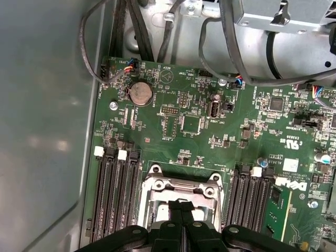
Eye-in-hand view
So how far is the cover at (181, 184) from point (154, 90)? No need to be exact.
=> 89 mm
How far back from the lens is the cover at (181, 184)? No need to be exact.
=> 187 mm
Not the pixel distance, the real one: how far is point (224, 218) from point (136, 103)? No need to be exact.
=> 134 mm
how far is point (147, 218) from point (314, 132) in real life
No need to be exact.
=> 173 mm
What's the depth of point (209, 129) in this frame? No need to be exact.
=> 189 mm
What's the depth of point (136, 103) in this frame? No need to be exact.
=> 184 mm
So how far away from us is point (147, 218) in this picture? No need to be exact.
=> 193 mm
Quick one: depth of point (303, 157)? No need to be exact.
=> 189 mm
